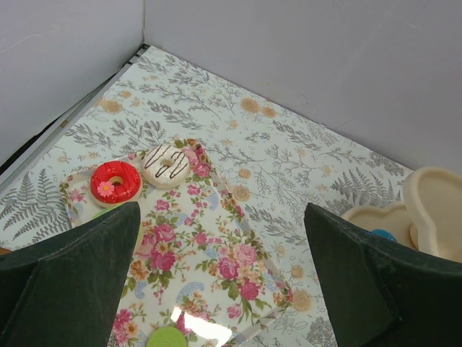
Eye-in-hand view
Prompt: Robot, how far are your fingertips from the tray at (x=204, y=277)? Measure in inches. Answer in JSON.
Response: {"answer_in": 9.8}

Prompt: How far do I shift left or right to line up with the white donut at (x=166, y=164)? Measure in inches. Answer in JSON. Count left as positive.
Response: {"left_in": 3.4}

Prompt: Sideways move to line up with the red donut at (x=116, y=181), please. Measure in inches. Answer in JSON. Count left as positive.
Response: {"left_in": 5.7}

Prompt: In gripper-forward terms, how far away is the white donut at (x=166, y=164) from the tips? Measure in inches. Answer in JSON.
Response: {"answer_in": 7.8}

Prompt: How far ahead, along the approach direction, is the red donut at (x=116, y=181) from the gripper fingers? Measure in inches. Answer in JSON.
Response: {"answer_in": 6.1}

